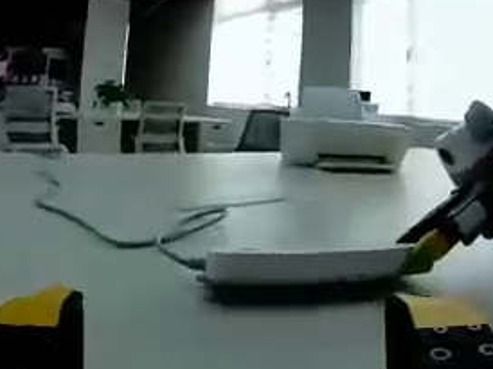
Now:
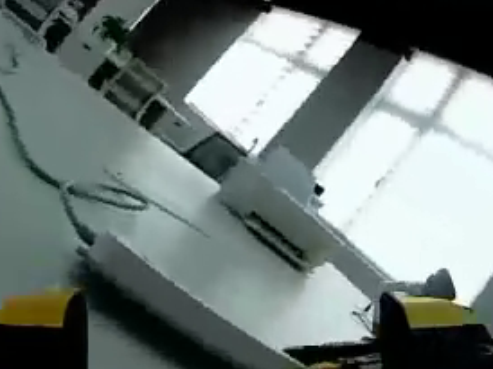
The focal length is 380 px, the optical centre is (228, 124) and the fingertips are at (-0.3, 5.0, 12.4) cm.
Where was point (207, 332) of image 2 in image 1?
[329, 267]
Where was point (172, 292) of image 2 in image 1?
[283, 258]
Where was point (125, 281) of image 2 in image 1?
[244, 274]
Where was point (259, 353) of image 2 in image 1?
[379, 258]
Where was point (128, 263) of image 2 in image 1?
[238, 262]
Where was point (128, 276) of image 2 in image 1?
[246, 271]
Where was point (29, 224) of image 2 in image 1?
[148, 287]
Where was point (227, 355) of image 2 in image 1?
[355, 274]
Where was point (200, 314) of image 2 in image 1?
[318, 260]
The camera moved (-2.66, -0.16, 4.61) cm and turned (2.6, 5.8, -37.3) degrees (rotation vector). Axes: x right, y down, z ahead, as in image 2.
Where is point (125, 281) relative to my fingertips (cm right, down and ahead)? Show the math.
Match in image 1: (244, 274)
Lens distortion: too large to triangulate
Depth by eye: about 24.0 cm
Right of the camera: about -7.1 cm
Down from the camera: about 10.9 cm
From the fingertips = (right, down, depth) - fingertips = (-7.1, 10.9, 24.0) - (-0.3, 5.0, 12.4) = (-6.8, 5.9, 11.6) cm
Would closing now pinch that exact spot? no
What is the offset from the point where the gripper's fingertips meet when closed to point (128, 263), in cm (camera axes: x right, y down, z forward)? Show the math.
Match in image 1: (238, 262)
Lens distortion: too large to triangulate
Depth by eye: about 24.2 cm
Right of the camera: about -6.8 cm
Down from the camera: about 9.6 cm
From the fingertips = (right, down, depth) - fingertips = (-6.8, 9.6, 24.2) - (-0.3, 5.0, 12.4) = (-6.5, 4.6, 11.8) cm
Would closing now pinch that exact spot? no
